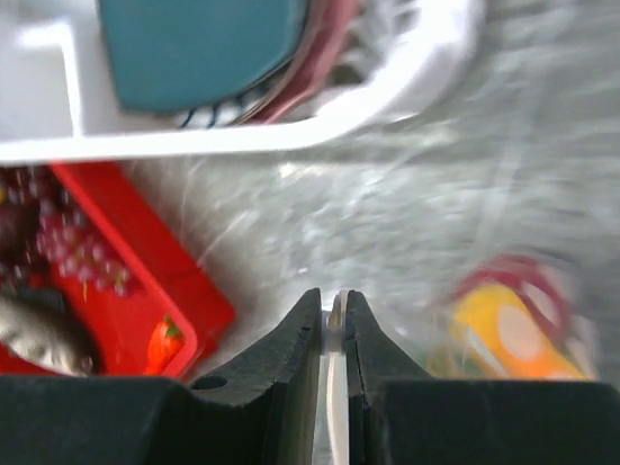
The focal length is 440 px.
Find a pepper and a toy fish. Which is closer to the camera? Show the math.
Pepper: at (167, 339), depth ≈ 43.5 cm
Toy fish: at (42, 334), depth ≈ 50.6 cm
Comparison: 43.5 < 50.6
Closer to the camera: pepper
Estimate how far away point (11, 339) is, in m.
0.499
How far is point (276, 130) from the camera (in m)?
0.211
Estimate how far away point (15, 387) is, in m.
0.034
